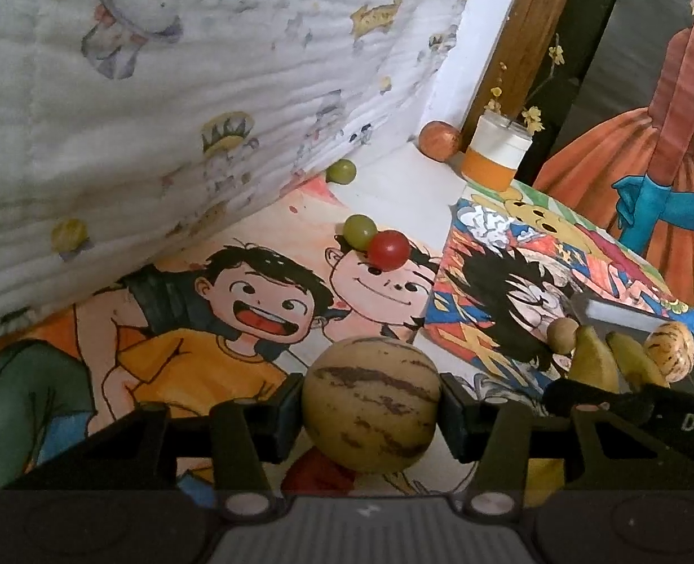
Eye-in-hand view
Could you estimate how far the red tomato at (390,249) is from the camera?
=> It's roughly 11.1 inches from the lens.
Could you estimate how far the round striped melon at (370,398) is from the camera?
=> It's roughly 4.7 inches from the lens.
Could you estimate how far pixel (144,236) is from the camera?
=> It's roughly 6.0 inches from the lens.
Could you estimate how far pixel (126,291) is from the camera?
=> It's roughly 7.1 inches from the lens.
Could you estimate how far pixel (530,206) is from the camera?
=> It's roughly 22.5 inches from the lens.
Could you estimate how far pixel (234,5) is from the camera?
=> It's roughly 4.9 inches from the lens.
